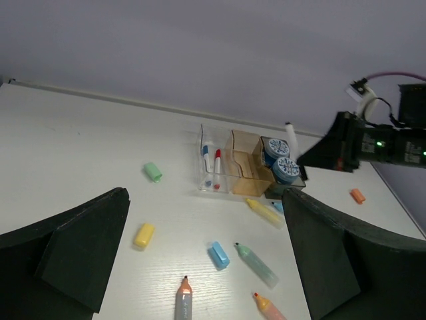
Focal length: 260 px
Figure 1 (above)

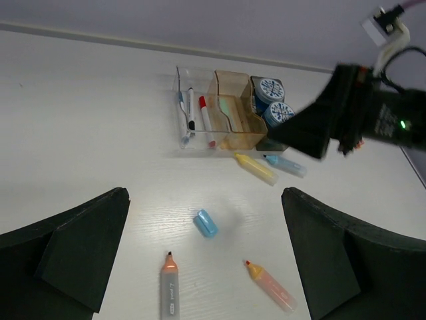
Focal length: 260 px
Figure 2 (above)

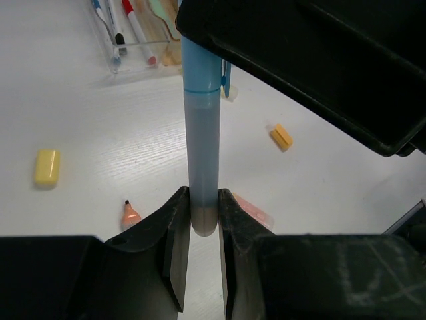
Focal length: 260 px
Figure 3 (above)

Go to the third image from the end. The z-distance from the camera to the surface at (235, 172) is 64.7 cm.
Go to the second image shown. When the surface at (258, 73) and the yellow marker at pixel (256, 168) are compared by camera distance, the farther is the surface at (258, 73).
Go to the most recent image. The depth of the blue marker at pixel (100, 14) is 38.5 cm.
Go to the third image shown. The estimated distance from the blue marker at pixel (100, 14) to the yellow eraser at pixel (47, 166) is 24.5 cm.
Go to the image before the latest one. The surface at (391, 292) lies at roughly 6.1 cm from the camera.
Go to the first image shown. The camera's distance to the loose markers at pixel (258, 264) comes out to 48.7 cm.
